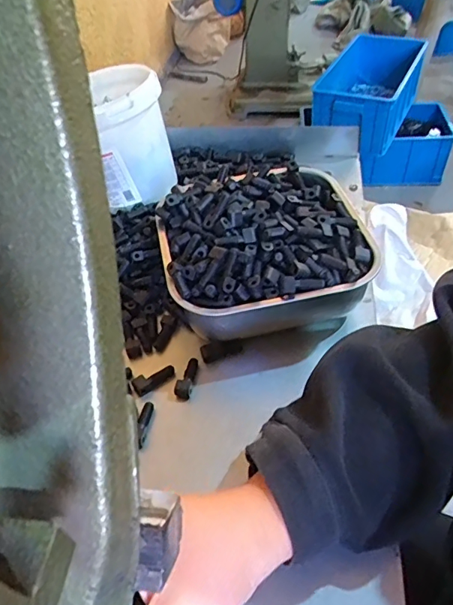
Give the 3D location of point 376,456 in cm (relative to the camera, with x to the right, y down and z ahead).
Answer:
(8.5, 8.8, 27.4)

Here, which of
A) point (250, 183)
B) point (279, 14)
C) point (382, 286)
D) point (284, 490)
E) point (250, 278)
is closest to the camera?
point (284, 490)

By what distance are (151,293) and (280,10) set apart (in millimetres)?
2212

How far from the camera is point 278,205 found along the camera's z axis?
43.6 cm

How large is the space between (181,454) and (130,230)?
0.254 meters

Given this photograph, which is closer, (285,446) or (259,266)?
(285,446)

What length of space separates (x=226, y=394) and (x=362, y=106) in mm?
1513

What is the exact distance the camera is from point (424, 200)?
7.000ft

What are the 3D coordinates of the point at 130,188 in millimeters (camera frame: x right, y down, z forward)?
(-103, -122, 517)

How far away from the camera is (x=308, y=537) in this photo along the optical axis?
253mm

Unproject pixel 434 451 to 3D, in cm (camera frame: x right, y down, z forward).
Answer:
(11.8, 8.4, 27.2)

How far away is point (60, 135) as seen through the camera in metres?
0.093

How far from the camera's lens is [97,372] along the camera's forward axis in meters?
0.111

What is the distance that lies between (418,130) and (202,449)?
187.1 centimetres

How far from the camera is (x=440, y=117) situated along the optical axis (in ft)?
6.333

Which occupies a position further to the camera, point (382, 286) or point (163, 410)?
point (382, 286)

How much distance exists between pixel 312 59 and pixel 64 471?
280.9 cm

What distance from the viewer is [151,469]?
0.355 m

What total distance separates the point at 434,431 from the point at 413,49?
1.918 meters

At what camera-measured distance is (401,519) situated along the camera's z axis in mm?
270

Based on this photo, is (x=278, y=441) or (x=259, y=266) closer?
(x=278, y=441)

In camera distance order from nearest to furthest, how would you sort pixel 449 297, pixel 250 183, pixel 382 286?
pixel 449 297 → pixel 250 183 → pixel 382 286

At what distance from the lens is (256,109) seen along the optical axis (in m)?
2.443
